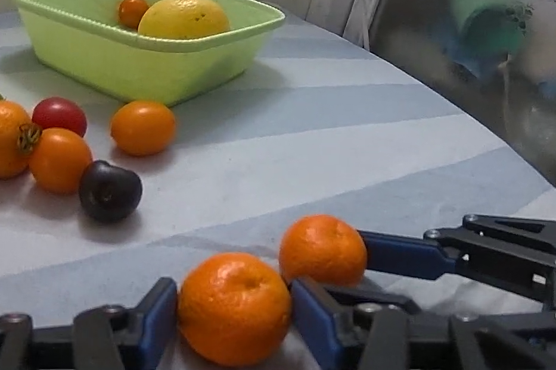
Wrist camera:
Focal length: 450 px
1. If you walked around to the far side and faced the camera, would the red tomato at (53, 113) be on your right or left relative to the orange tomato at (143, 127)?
Right
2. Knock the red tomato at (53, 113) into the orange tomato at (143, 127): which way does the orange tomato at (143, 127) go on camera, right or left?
Right
